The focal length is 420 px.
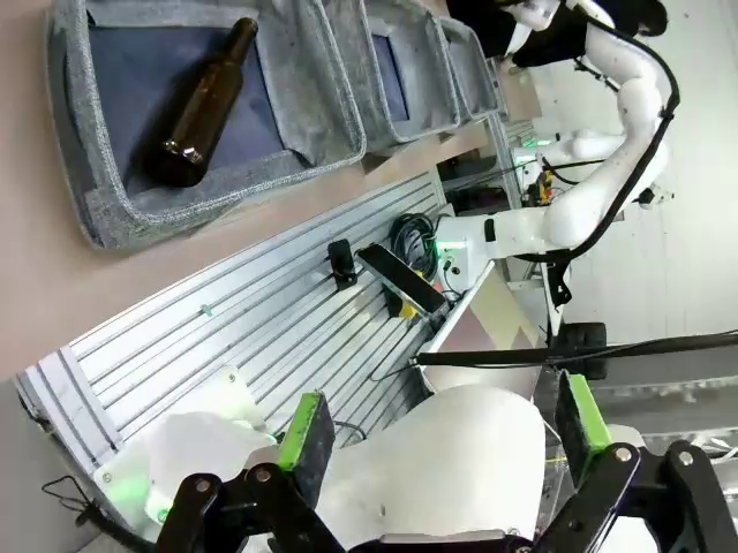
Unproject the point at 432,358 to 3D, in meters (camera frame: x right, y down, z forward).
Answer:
(0.112, 0.135, 0.729)

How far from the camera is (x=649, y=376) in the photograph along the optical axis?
2760 millimetres

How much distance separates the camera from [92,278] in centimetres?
26.8

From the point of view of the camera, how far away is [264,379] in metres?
0.572

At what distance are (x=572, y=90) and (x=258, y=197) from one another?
3317 mm

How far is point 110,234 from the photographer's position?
0.834ft

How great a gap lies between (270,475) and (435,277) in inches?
36.33

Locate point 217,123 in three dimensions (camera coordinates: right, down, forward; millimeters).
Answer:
(-125, -131, 312)

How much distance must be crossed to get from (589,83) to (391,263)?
3015mm

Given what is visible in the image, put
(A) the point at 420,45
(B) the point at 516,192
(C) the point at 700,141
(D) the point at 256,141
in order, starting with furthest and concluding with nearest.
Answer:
(C) the point at 700,141 > (B) the point at 516,192 > (A) the point at 420,45 > (D) the point at 256,141

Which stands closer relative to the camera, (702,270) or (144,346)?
(144,346)

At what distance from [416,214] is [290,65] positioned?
0.546m

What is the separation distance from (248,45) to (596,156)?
5.940ft

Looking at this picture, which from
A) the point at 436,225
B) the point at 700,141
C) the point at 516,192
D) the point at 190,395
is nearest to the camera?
the point at 190,395

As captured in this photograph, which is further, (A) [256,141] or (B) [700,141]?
(B) [700,141]

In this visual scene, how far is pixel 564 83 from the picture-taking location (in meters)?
2.797

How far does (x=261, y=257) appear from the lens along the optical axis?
594 millimetres

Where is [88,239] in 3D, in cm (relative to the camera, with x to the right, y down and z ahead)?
(-20.5, -3.2, 25.6)

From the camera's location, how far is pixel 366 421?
0.749 meters

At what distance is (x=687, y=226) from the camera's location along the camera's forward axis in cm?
260.0

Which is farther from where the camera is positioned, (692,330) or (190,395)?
(692,330)

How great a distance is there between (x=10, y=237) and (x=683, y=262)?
3.717 meters

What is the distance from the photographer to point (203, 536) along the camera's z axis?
0.076m
